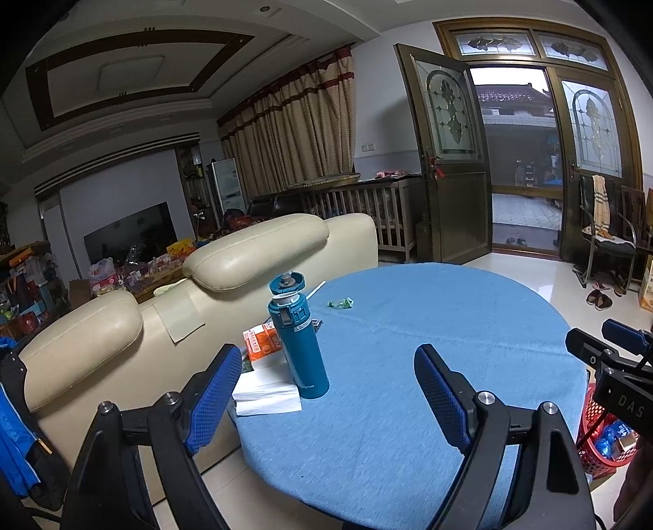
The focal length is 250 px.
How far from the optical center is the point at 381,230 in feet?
7.819

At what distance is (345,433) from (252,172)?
4323mm

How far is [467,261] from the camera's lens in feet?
7.279

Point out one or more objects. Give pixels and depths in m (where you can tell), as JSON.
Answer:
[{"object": "cream sofa", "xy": [163, 318], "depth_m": 0.548}, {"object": "green candy wrapper", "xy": [341, 303], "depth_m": 0.759}, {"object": "chair", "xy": [611, 247]}, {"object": "teal flask", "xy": [300, 343], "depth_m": 0.393}, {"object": "red mesh basket", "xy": [600, 440]}, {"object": "orange packet", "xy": [261, 345], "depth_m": 0.513}]

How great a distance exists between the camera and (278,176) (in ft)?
11.972

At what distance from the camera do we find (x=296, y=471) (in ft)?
0.990

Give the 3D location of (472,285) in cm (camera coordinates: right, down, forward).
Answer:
(47.4, 1.8, 71.1)

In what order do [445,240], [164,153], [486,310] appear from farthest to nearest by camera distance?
[164,153] > [445,240] > [486,310]

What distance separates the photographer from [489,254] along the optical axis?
7.612 ft

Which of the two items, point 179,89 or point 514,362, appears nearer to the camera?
point 514,362

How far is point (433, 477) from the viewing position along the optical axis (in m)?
0.248

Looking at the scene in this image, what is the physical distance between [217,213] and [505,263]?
14.345ft

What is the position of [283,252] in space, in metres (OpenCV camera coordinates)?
(-0.131, -0.085, 0.779)

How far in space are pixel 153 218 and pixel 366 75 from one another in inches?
144.52

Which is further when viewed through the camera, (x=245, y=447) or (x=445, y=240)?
(x=445, y=240)

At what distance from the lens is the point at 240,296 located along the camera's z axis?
2.319ft

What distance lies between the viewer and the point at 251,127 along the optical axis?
11.511ft

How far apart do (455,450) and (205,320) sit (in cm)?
64.7
